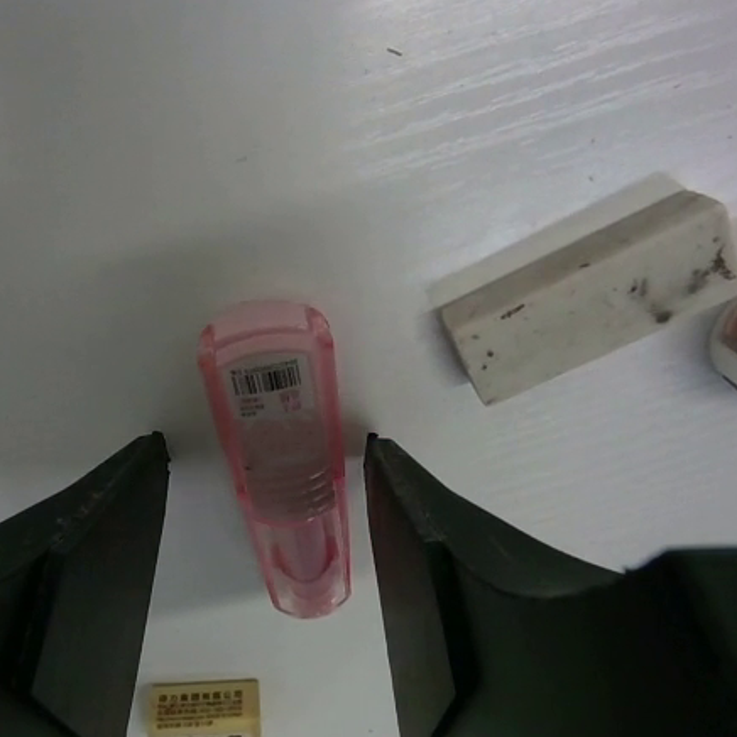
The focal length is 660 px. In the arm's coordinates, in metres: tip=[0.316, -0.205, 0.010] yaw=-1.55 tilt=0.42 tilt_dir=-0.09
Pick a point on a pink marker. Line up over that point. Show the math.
Pink marker: at (266, 364)
Spot straight below the gripper: (263, 451)
Gap right in the picture ≈ 0.001 m
Gap up in the picture ≈ 0.028 m
Picture right, in the arm's axes = (cos(yaw), sin(yaw)) = (cos(-1.55), sin(-1.55)) = (0.021, -1.000)
Picture up, in the arm's axes = (-sin(yaw), cos(yaw)) = (1.000, 0.021)
Move = gap right × picture right + gap up × picture up = 0.001 × (0.021, -1.000) + 0.028 × (1.000, 0.021) = (0.028, 0.000) m
Target = tip + move = (0.316, -0.205) + (0.028, 0.000) = (0.344, -0.205) m
Distance to move = √(0.028² + 0.000²) = 0.028 m
Already lined up (within 0.02 m)? 0.028 ≥ 0.02, so no
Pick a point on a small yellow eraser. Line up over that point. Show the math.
Small yellow eraser: at (203, 724)
Spot straight below the gripper: (263, 451)
Gap right in the picture ≈ -0.020 m
Gap up in the picture ≈ -0.091 m
Picture right, in the arm's axes = (cos(yaw), sin(yaw)) = (cos(-1.55), sin(-1.55)) = (0.021, -1.000)
Picture up, in the arm's axes = (-sin(yaw), cos(yaw)) = (1.000, 0.021)
Move = gap right × picture right + gap up × picture up = -0.020 × (0.021, -1.000) + (-0.091) × (1.000, 0.021) = (-0.091, 0.018) m
Target = tip + move = (0.316, -0.205) + (-0.091, 0.018) = (0.225, -0.187) m
Distance to move = √((-0.091)² + 0.018²) = 0.093 m
Already lined up (within 0.02 m)? 0.093 ≥ 0.02, so no
